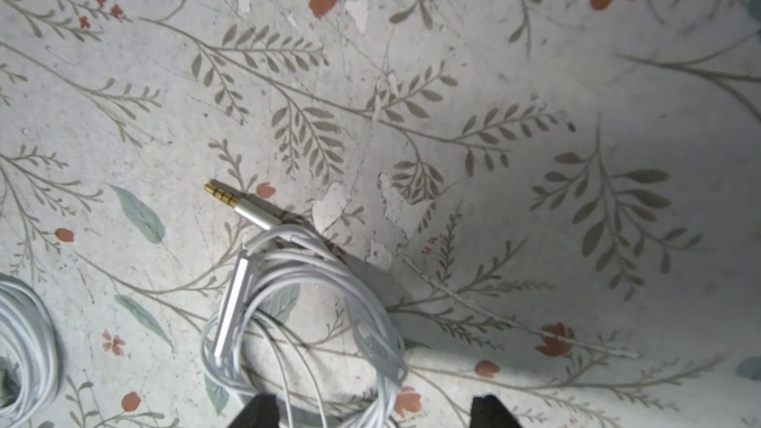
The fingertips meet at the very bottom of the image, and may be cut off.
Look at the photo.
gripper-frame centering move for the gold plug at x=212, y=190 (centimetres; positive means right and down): (-6.0, -4.0)
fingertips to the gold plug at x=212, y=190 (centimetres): 8.8
